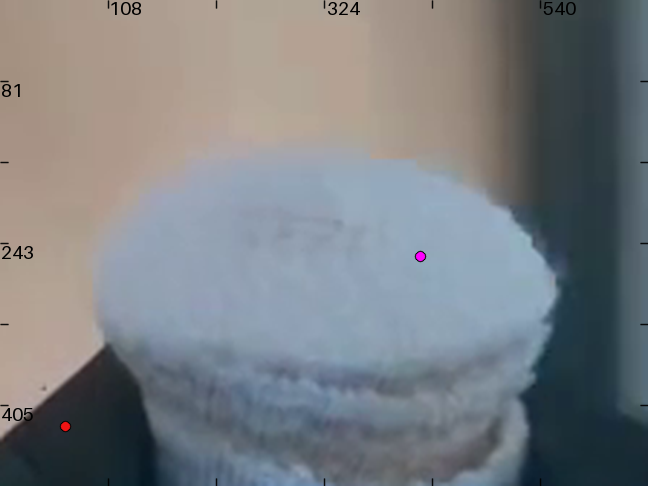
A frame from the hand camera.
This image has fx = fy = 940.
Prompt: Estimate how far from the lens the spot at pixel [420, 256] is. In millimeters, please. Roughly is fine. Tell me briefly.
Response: Roughly 88 mm.

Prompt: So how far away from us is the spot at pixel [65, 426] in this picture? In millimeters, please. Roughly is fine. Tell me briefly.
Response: Estimated at 73 mm.

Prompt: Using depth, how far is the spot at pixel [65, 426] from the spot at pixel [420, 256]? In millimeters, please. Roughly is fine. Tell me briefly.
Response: Somewhere around 36 mm.

